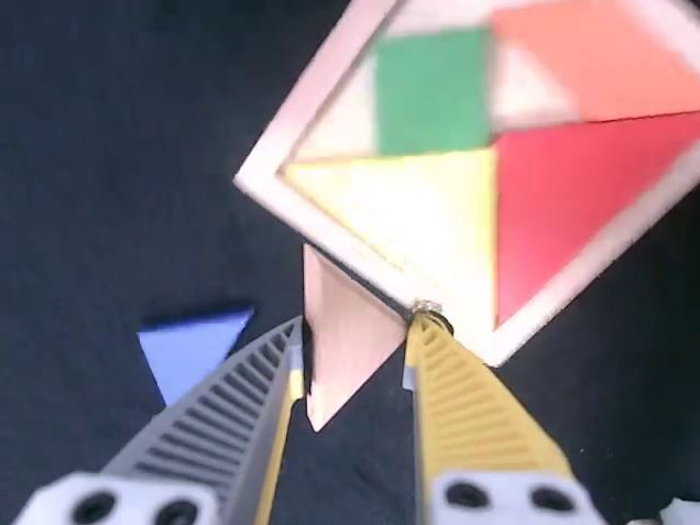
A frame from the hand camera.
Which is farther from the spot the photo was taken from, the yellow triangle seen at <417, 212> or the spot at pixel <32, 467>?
Looks like the spot at pixel <32, 467>.
